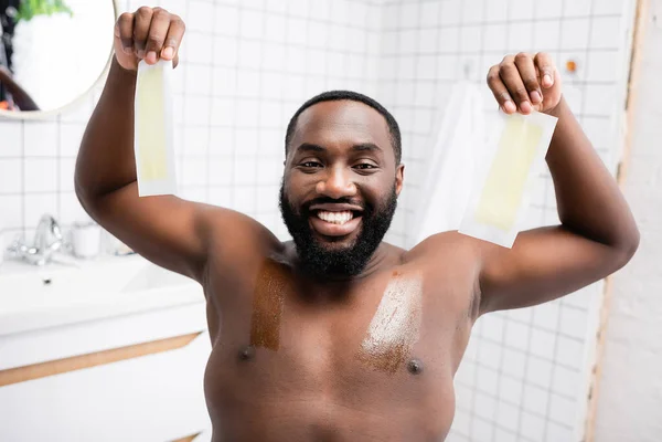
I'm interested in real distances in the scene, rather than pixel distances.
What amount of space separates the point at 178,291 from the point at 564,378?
1.34m

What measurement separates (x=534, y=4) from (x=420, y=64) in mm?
570

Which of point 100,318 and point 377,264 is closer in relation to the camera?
point 377,264

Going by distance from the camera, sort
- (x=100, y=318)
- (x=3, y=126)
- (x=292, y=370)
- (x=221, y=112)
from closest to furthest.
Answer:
(x=292, y=370)
(x=100, y=318)
(x=3, y=126)
(x=221, y=112)

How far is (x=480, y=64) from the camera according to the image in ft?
7.60

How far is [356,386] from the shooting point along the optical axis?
39.8 inches

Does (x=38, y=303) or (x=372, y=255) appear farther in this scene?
(x=38, y=303)

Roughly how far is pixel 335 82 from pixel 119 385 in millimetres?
1614

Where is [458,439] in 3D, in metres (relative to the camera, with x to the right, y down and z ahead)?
(0.52, 0.89, 2.43)

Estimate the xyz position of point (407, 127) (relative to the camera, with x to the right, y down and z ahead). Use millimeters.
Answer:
(339, -412, 2637)

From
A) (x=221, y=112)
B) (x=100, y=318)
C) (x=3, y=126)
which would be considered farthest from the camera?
(x=221, y=112)

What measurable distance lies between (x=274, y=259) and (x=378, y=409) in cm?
33

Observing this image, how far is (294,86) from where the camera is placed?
2514 mm

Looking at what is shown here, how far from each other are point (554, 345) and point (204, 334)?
47.4 inches

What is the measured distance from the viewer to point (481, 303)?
1.15 metres

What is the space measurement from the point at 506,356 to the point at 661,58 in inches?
45.1

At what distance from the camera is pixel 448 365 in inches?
42.1

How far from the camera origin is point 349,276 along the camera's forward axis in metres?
1.10

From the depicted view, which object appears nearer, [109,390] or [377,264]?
[377,264]

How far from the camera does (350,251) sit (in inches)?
41.3

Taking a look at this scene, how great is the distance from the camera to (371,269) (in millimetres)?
1136

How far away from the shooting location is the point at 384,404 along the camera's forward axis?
1008 mm

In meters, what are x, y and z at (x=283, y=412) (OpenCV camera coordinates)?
(-0.08, 0.32, 1.00)
